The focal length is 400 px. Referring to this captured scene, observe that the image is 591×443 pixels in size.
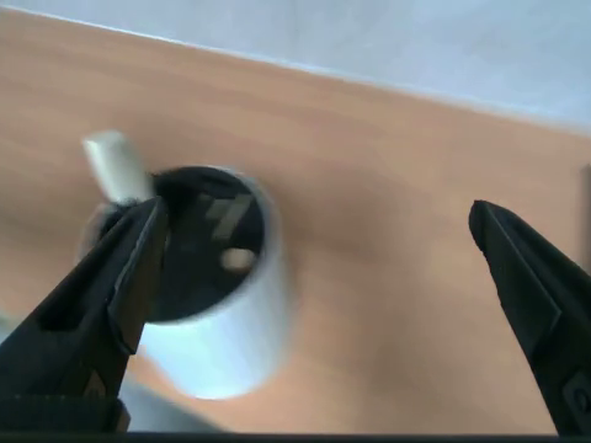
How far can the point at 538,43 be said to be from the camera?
0.563m

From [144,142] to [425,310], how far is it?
20.68 inches

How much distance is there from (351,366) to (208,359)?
0.601ft

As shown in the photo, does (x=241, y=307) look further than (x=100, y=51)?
No

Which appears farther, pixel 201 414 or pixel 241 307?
pixel 201 414

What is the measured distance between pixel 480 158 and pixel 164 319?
56.2cm

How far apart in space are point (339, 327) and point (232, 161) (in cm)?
32.5

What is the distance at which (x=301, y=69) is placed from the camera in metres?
0.754

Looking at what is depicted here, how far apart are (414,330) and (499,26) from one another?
0.443 meters

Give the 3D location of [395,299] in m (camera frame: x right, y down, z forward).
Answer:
(0.125, 0.098, 0.501)

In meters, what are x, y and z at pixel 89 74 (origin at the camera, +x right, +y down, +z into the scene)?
(-0.432, -0.309, 0.832)

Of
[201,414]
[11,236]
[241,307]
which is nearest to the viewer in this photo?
[241,307]

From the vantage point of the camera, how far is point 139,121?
72.9cm

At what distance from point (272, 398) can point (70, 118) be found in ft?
2.066

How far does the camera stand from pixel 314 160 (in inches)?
25.66

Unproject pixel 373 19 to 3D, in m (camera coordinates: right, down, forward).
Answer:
(0.123, -0.319, 0.627)

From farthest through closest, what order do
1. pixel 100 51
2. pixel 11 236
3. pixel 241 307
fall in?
pixel 100 51 > pixel 11 236 > pixel 241 307

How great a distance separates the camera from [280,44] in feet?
2.399

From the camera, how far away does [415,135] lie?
2.202ft

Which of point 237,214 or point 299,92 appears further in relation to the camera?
point 299,92

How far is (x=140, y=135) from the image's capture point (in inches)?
27.61

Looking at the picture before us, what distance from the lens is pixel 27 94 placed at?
79.4 cm

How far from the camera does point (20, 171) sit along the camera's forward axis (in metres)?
0.656
